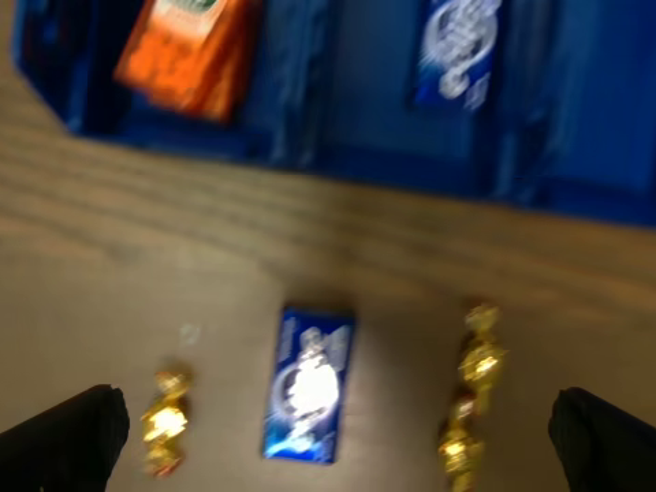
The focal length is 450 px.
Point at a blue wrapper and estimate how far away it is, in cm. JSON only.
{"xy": [305, 398], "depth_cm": 22.0}
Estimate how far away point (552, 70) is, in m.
0.17
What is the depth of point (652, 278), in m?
0.26
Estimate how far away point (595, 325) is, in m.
0.25
